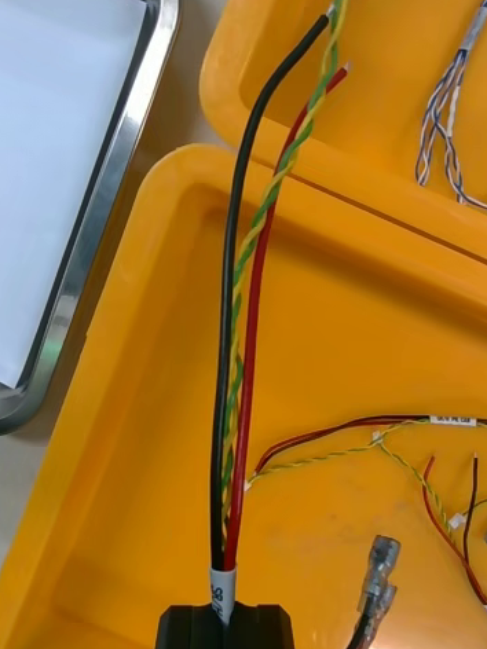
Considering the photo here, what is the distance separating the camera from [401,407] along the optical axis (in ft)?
0.96

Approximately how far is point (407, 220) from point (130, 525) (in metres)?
0.23

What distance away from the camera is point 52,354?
271mm

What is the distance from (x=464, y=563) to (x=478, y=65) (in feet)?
0.85

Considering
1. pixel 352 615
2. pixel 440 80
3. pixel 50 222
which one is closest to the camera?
pixel 440 80

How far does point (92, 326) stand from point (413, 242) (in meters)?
0.14

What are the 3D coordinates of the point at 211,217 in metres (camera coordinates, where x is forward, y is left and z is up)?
(0.282, 0.017, 0.054)

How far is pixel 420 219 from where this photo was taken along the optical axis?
0.715 feet

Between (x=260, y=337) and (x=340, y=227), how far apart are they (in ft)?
0.30

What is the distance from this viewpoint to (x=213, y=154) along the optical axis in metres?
0.22

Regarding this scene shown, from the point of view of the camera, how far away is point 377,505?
30.1 cm

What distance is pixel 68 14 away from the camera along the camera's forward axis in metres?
0.27

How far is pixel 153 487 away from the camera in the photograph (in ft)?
1.01

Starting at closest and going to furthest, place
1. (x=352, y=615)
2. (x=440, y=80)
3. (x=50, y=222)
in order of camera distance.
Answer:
1. (x=440, y=80)
2. (x=50, y=222)
3. (x=352, y=615)

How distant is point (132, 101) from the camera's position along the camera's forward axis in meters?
0.25

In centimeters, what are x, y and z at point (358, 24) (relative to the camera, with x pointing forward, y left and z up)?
(26.8, -5.4, 14.3)

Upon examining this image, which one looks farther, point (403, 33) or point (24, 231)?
point (24, 231)

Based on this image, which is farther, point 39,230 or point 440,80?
point 39,230

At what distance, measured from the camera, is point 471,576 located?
0.30m

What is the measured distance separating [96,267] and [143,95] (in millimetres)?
90

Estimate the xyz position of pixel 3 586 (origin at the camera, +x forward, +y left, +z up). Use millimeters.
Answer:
(252, 117, -128)

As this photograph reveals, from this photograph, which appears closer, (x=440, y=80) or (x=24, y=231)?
(x=440, y=80)

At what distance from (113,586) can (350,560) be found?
144 millimetres
